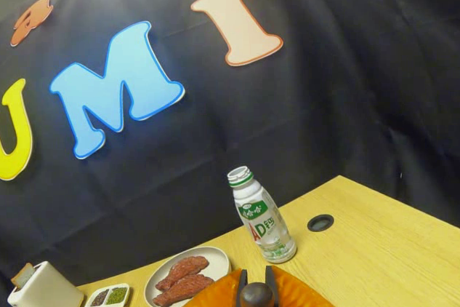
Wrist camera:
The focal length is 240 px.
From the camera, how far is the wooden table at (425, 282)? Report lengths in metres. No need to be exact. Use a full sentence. In camera coordinates, the wooden table at (425, 282) has a depth of 0.21 metres.
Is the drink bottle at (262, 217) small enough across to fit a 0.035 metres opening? No
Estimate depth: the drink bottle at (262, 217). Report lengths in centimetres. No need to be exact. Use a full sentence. The estimated depth of the drink bottle at (262, 217) from the camera is 35 centimetres.
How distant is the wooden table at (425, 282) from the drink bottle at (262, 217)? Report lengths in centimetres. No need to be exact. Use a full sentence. From the drink bottle at (262, 217) to the wooden table at (425, 282) it is 26 centimetres.
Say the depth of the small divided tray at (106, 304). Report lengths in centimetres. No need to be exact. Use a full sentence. From the viewpoint of this photo, the small divided tray at (106, 304) is 40 centimetres away.
